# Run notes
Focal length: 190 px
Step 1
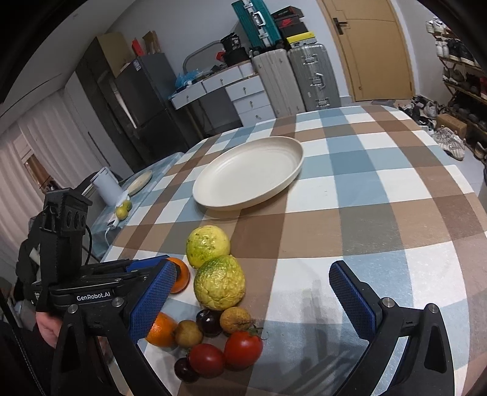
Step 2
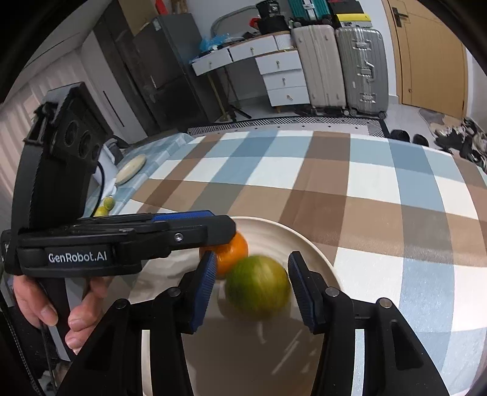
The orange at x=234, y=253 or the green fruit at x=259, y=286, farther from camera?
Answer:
The orange.
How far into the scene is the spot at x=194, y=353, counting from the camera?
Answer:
Approx. 0.12 m.
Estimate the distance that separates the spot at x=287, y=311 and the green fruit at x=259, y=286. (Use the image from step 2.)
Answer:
Approx. 0.05 m.
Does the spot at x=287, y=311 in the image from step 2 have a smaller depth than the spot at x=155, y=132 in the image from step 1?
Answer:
Yes.
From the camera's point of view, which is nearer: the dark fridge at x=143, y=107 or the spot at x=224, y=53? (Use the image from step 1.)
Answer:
The spot at x=224, y=53.
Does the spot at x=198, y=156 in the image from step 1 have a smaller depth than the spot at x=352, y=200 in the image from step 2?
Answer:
No.
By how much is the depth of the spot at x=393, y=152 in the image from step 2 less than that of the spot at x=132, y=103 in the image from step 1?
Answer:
1.52 m.
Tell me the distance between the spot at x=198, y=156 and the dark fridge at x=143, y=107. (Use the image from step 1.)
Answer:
Approx. 2.03 m.
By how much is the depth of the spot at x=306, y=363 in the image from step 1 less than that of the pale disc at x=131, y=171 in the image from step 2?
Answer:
0.58 m.
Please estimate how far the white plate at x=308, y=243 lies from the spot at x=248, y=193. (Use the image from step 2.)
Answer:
Approx. 0.12 m.
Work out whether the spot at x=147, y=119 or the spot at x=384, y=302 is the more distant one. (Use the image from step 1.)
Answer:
The spot at x=147, y=119.
